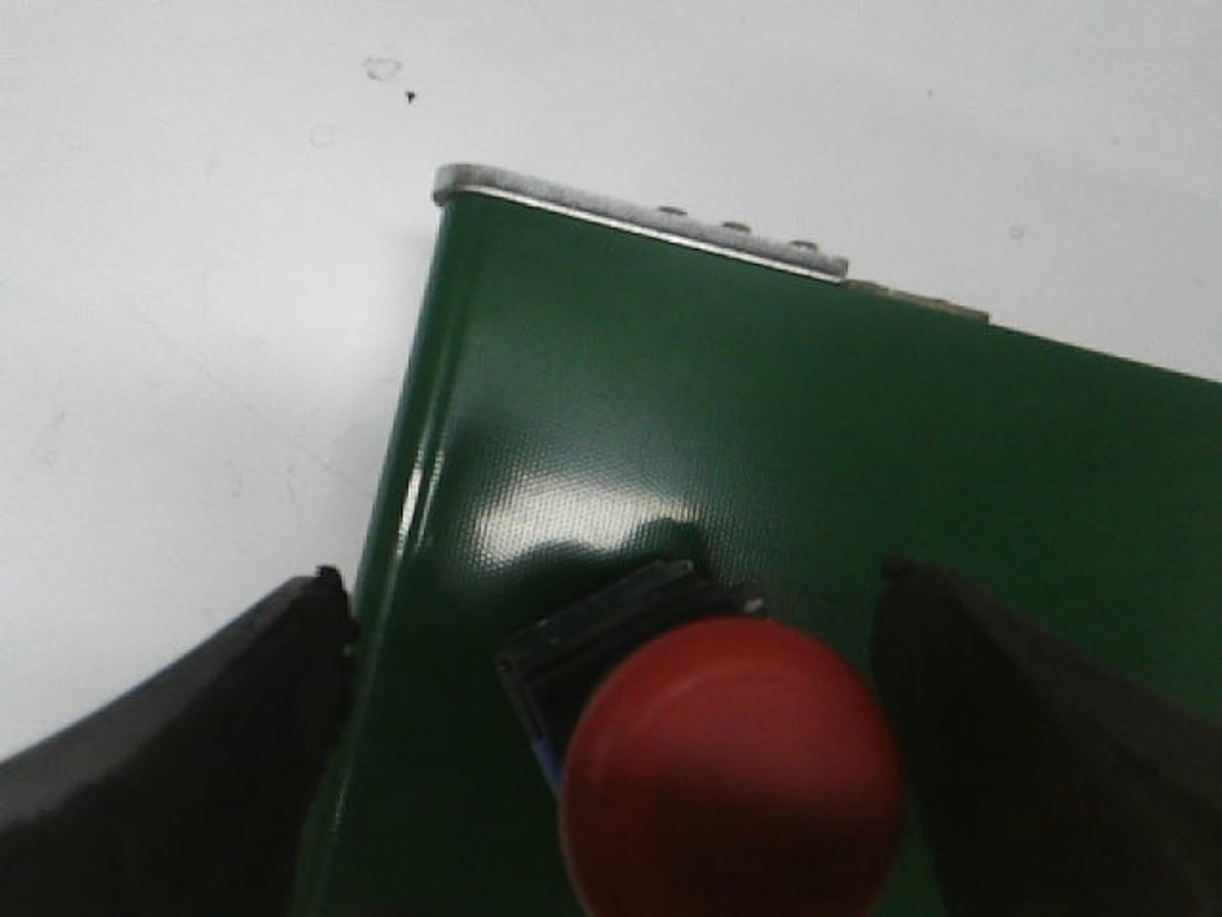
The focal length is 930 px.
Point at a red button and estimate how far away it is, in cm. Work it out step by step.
Location: (736, 782)
Endpoints: (566, 767), (900, 767)
Apparent size = 900 − 566 = 334 px
Physical size ≈ 3.3 cm
Distance = focal length × physical size / apparent size = 930 × 3.3 / 334 = 9.2 cm
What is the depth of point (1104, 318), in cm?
27.2
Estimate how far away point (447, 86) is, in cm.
24.5
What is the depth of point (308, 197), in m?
0.236
